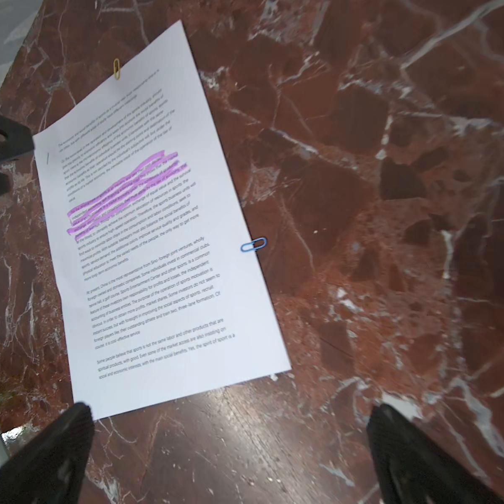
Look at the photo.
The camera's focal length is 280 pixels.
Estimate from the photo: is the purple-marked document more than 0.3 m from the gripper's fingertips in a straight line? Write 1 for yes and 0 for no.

0

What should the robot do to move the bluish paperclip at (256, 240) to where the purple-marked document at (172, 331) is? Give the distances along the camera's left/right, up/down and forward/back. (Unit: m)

0.069 left / 0.071 down / 0.024 forward

